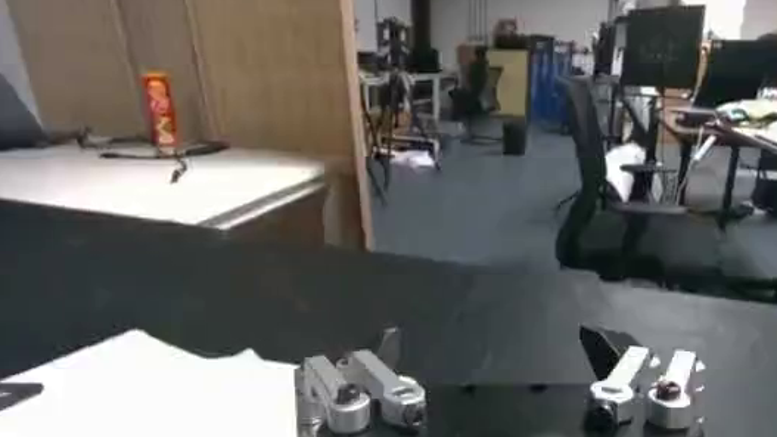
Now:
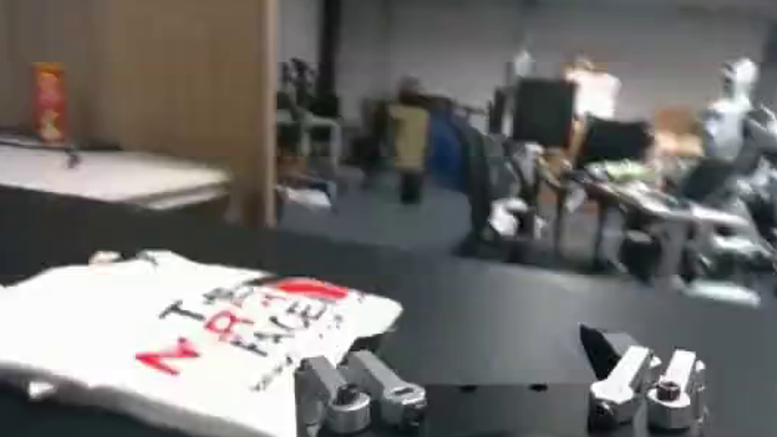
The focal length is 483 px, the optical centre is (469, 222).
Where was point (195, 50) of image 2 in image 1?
[279, 37]
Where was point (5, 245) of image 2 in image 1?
[96, 299]
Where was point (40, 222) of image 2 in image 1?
[134, 260]
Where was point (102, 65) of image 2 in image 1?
[202, 65]
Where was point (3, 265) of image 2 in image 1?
[86, 330]
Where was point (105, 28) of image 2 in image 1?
[199, 28]
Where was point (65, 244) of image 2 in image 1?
[148, 291]
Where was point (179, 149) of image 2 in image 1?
[278, 140]
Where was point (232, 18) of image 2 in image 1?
out of view
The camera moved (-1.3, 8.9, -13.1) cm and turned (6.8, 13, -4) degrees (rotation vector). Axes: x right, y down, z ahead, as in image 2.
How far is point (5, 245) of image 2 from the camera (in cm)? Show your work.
Same point in image 1: (96, 299)
Lens distortion: too large to triangulate
Depth by eye ≈ 57.3 cm
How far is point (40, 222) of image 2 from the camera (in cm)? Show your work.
Same point in image 1: (134, 260)
Lens distortion: too large to triangulate
Depth by eye ≈ 68.0 cm
